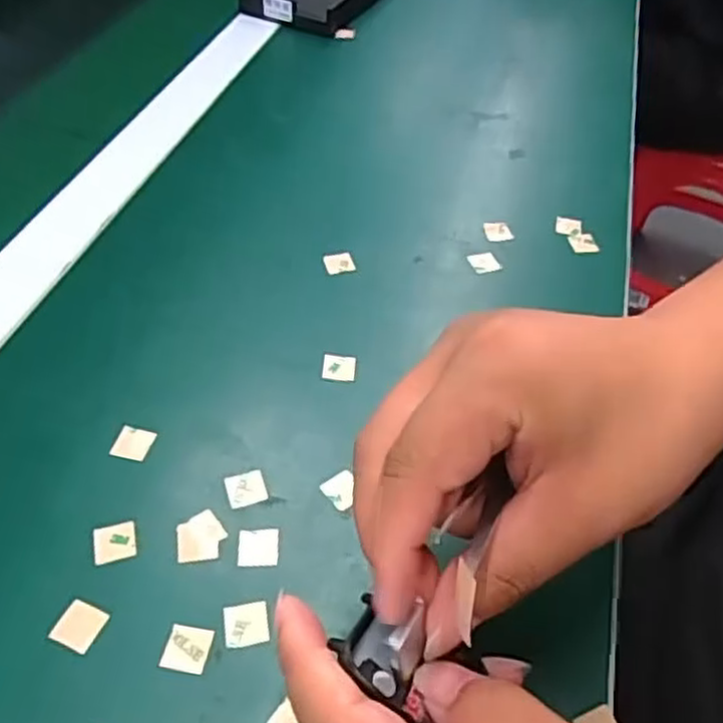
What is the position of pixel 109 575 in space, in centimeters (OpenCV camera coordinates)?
(-9.6, 8.1, 29.0)

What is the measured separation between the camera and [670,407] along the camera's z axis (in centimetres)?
21.5

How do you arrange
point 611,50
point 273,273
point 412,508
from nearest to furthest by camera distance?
point 412,508, point 273,273, point 611,50

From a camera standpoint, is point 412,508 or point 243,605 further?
point 243,605

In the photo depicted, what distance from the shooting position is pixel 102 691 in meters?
0.263

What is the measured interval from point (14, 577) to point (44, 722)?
57 mm

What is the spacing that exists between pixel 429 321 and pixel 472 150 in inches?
6.92

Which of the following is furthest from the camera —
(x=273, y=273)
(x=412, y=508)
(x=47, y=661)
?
(x=273, y=273)

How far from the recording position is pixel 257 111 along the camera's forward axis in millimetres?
514

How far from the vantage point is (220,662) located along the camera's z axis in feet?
0.886

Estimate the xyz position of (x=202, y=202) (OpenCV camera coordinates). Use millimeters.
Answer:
(-98, -99, 451)

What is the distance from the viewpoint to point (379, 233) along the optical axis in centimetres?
43.1

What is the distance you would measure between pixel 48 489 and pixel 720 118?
3.508 feet

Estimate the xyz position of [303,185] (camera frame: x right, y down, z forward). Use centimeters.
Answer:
(-3.6, -11.2, 45.8)

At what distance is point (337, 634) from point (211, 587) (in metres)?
0.052

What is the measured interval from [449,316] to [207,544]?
0.568ft

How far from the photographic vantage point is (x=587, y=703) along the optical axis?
0.263m

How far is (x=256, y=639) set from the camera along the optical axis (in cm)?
27.5

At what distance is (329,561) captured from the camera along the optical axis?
0.295 metres

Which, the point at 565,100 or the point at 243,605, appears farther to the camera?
the point at 565,100

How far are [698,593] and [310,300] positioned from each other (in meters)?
0.228

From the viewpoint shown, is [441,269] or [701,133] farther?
[701,133]

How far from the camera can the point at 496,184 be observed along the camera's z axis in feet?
1.558
